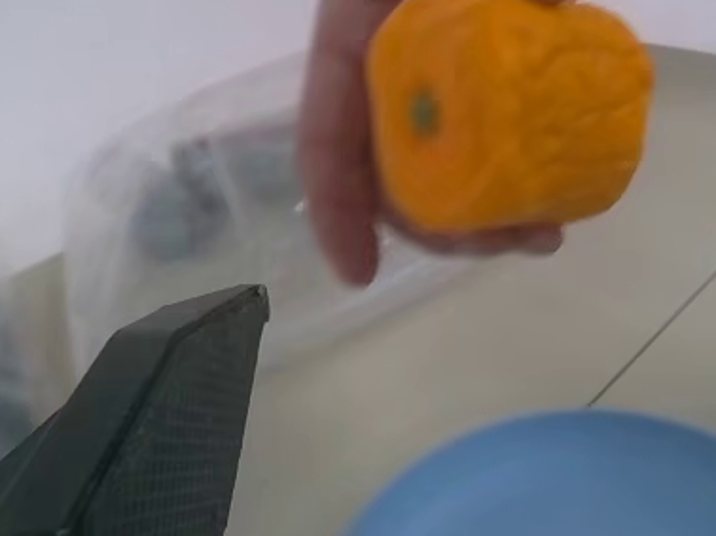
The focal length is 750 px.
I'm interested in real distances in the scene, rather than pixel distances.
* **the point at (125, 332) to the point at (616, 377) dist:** 31.6 centimetres
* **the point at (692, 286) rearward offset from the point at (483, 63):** 27.8 centimetres
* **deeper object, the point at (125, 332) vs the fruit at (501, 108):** The fruit at (501, 108)
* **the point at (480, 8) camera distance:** 13.4 centimetres
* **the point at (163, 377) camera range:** 7.4 centimetres
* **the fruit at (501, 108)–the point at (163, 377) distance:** 8.2 centimetres
